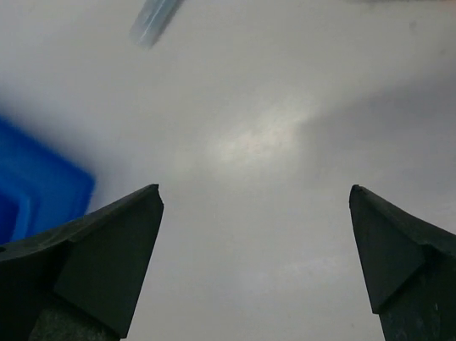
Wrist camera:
(1) Left or right of the gripper: the tray at (27, 184)?
Solution: Going by the photo, left.
(2) How far off is the tray at (27, 184) from whoever took this picture (mm)?
Solution: Its depth is about 285 mm.
